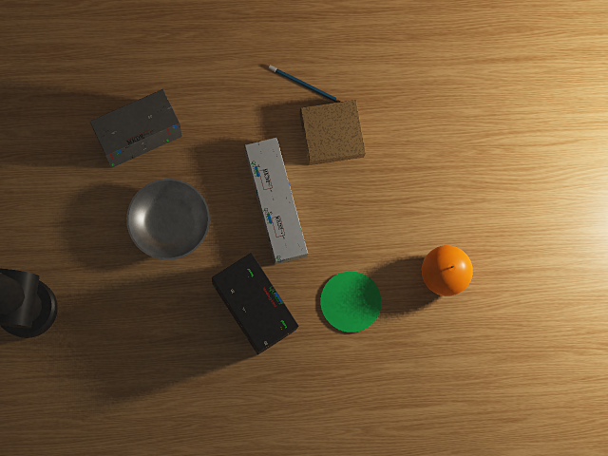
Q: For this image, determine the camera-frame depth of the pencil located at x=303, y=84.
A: ~1.74 m.
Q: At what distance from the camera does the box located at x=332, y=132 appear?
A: ~1.70 m.
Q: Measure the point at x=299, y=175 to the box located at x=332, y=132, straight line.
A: ~0.09 m.
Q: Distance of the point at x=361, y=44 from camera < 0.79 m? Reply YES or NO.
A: NO.
